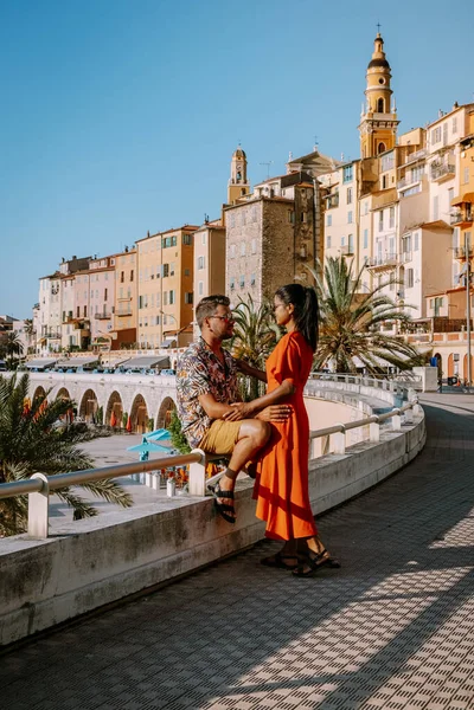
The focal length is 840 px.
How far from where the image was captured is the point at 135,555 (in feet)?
16.3

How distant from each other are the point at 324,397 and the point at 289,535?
2443 centimetres

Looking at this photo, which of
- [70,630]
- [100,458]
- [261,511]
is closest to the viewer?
[70,630]

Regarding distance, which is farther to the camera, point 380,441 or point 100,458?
point 100,458

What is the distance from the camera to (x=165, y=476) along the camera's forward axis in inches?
1485

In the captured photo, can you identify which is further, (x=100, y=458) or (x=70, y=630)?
(x=100, y=458)

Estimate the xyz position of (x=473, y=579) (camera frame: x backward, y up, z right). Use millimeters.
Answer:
(-5562, -1495, 1574)

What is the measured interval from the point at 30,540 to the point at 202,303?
2222 mm

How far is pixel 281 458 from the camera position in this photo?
5.44 metres

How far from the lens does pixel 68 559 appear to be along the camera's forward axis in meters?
4.39

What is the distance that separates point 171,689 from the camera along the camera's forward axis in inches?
142

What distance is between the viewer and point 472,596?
202 inches

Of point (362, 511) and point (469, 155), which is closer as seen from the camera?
point (362, 511)

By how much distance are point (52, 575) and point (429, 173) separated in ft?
213

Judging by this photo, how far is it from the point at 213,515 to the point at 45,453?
10.5 meters

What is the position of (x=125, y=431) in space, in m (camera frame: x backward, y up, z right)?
(-64.94, -5.94, -8.70)

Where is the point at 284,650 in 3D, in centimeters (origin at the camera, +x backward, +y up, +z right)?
(-411, -145, 24)

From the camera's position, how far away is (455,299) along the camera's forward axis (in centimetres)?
5778

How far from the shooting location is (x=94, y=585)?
4.61 meters

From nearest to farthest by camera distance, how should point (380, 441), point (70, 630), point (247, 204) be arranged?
point (70, 630) → point (380, 441) → point (247, 204)

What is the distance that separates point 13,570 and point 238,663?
3.77 feet

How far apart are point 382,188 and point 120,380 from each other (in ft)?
98.8

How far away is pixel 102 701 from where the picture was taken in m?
3.47
